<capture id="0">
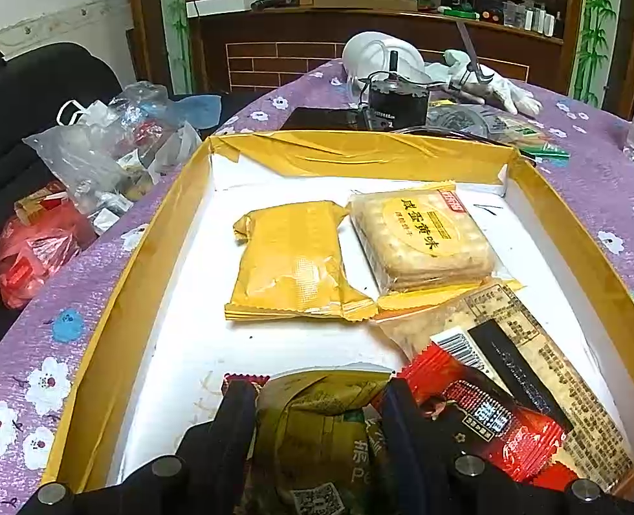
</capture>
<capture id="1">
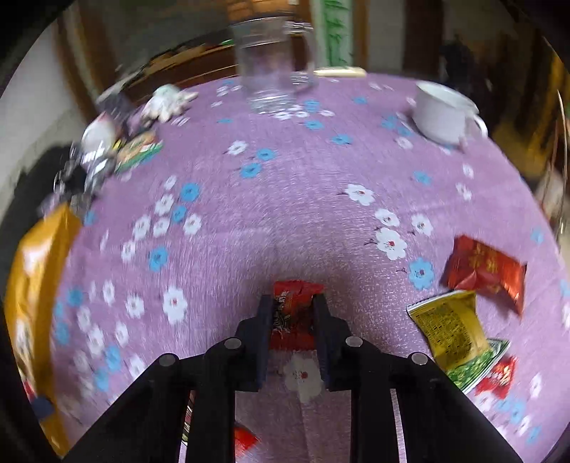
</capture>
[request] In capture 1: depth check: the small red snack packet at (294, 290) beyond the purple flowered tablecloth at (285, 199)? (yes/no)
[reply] No.
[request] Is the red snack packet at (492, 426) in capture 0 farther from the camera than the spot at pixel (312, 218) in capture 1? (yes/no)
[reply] No.
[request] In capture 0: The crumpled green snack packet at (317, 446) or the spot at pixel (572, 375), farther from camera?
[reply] The spot at pixel (572, 375).
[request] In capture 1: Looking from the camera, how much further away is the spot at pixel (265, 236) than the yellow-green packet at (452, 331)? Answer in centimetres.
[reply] 7.0 cm.
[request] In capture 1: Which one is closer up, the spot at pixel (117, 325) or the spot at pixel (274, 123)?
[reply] The spot at pixel (117, 325).
